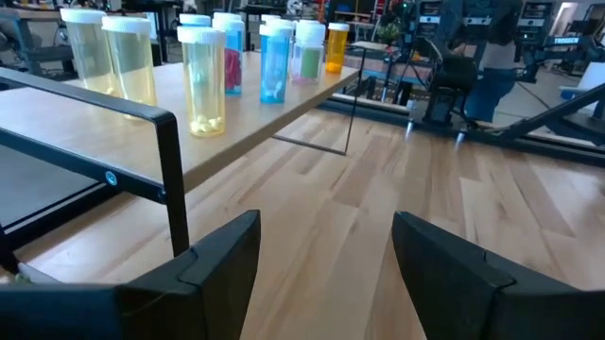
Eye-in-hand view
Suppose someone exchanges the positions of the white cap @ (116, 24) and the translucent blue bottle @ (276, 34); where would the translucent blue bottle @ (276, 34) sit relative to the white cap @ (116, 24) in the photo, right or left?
left
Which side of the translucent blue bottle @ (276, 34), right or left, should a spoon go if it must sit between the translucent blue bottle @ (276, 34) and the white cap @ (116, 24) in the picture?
left
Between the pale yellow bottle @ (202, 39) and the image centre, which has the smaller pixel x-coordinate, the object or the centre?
the object
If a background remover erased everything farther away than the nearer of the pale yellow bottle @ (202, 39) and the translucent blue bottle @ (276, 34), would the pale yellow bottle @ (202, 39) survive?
yes
